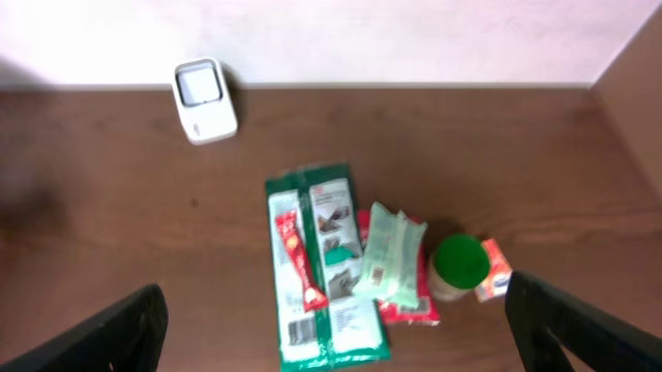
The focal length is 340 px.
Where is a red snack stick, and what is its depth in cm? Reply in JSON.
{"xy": [316, 301], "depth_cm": 44.0}
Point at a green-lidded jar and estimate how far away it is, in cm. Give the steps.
Pixel: (458, 270)
Endpoints: (429, 283), (483, 248)
Size in pixels = √((483 − 429)² + (283 − 248)²) = 64 px
Actual size ≈ 8.3 cm
Distance from the camera = focal length × actual size / size in pixels = 340 × 8.3 / 64 = 44.1 cm
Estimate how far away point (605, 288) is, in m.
0.480
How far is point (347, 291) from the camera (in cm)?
44.2
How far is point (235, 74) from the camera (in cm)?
66.1
